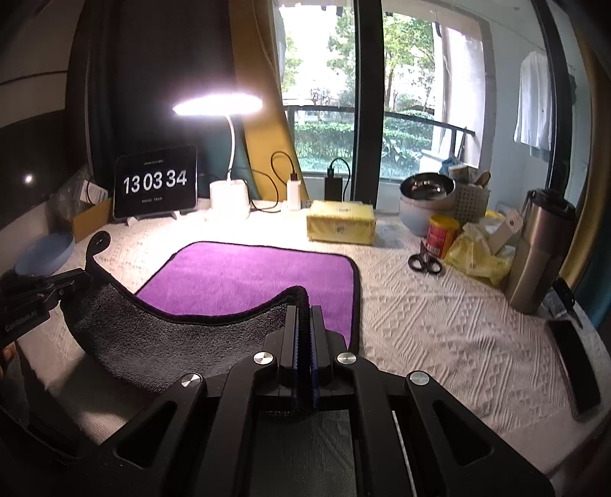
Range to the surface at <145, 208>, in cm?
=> Around 49.9 centimeters.
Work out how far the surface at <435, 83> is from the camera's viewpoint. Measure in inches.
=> Around 71.6 inches.
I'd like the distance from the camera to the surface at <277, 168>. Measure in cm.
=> Around 52.5 centimeters.
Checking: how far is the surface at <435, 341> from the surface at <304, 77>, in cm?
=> Around 197.0 centimeters.
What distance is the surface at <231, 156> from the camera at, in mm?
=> Around 495 millimeters.
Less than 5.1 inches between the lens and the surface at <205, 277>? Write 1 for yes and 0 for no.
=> 0
